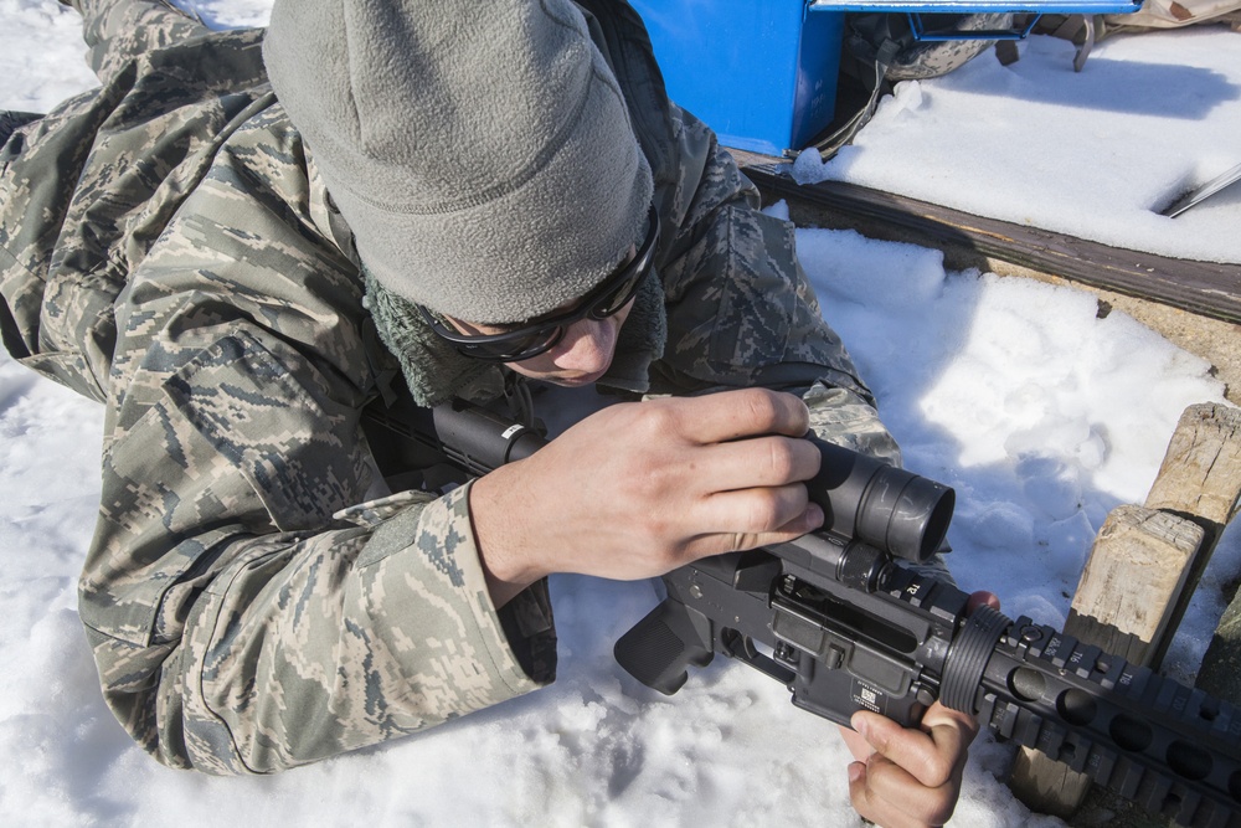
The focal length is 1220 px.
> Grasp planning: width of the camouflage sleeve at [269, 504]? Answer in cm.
~23.8 centimetres
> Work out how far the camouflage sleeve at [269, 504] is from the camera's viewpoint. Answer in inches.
~30.5 inches
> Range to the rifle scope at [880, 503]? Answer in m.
~0.634 metres
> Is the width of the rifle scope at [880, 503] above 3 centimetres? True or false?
true
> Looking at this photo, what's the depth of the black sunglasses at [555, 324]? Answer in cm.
~74.4 centimetres
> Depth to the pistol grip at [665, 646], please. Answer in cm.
~80.6 centimetres
